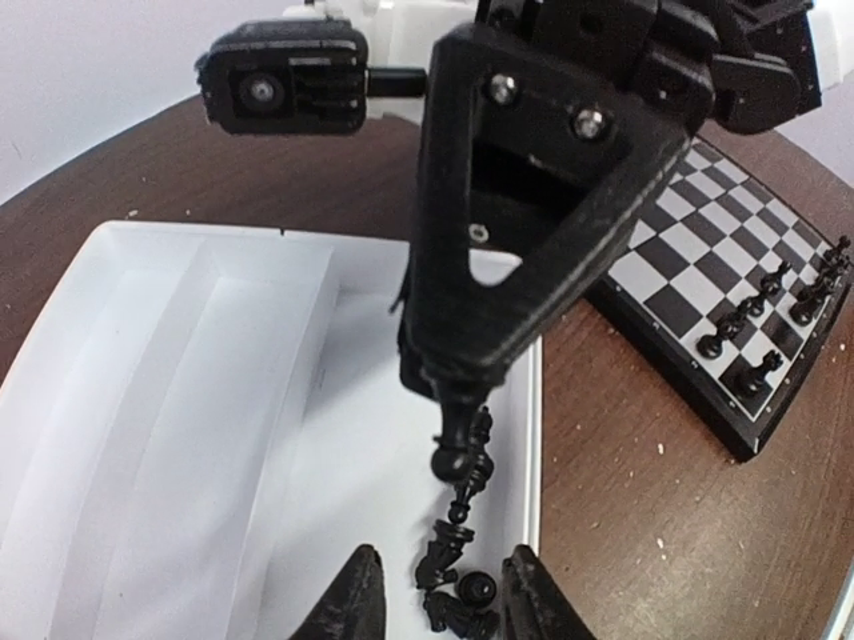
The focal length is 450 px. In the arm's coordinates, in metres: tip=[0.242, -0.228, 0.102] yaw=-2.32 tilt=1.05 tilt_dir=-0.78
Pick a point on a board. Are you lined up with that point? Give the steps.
Board: pixel (715, 232)
Spot straight below the gripper: (429, 587)
Gap right in the picture ≈ 0.212 m
Gap up in the picture ≈ 0.224 m
Picture right, in the arm's axes = (cos(yaw), sin(yaw)) = (cos(-2.32), sin(-2.32)) = (-0.681, -0.732)
Picture up, in the arm's axes = (-sin(yaw), cos(yaw)) = (0.732, -0.681)
Move = gap right × picture right + gap up × picture up = 0.212 × (-0.681, -0.732) + 0.224 × (0.732, -0.681) = (0.020, -0.308) m
New position = tip + move = (0.242, -0.228) + (0.020, -0.308) = (0.262, -0.536) m
Length of the move = √(0.020² + (-0.308)²) = 0.309 m
Lined up (within 0.02 m)? 0.309 ≥ 0.02, so no
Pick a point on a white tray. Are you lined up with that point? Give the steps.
White tray: pixel (211, 427)
Spot straight below the gripper: (429, 587)
Gap right in the picture ≈ -0.109 m
Gap up in the picture ≈ 0.067 m
Picture right, in the arm's axes = (cos(yaw), sin(yaw)) = (cos(-2.32), sin(-2.32)) = (-0.681, -0.732)
Picture up, in the arm's axes = (-sin(yaw), cos(yaw)) = (0.732, -0.681)
Move = gap right × picture right + gap up × picture up = -0.109 × (-0.681, -0.732) + 0.067 × (0.732, -0.681) = (0.123, 0.034) m
New position = tip + move = (0.242, -0.228) + (0.123, 0.034) = (0.365, -0.194) m
Length of the move = √(0.123² + 0.034²) = 0.128 m
Lined up (within 0.02 m)? 0.128 ≥ 0.02, so no
